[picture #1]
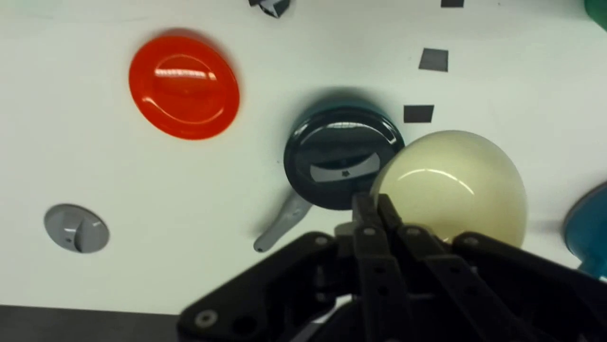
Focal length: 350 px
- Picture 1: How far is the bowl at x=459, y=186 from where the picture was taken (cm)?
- 18.3cm.
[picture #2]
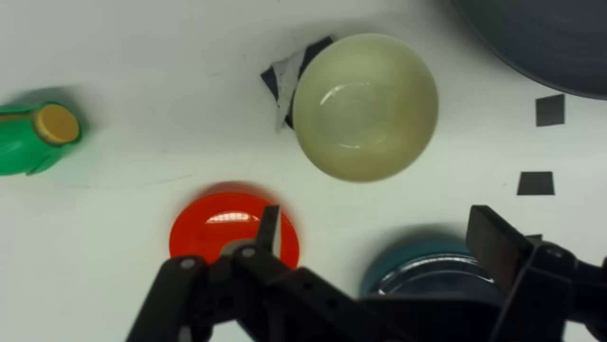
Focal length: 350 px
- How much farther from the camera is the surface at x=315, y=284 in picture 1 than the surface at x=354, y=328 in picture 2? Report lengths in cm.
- 4.6cm.
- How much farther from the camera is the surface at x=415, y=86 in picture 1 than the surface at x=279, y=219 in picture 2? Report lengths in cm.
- 16.9cm.
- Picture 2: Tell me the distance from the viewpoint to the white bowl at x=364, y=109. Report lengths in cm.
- 22.2cm.
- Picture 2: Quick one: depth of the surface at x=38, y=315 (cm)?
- 30.2cm.
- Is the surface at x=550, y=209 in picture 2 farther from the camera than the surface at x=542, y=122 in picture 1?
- No.
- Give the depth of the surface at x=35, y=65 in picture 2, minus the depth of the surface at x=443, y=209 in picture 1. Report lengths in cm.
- 4.7cm.
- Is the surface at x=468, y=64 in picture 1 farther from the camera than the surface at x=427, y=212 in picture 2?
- Yes.
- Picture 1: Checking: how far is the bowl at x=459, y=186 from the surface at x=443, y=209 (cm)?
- 1.5cm.
